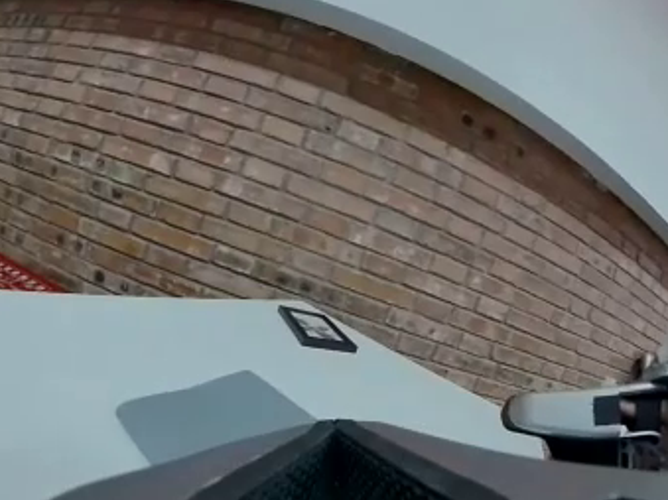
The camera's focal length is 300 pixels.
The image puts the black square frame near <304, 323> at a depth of fifty-six centimetres.
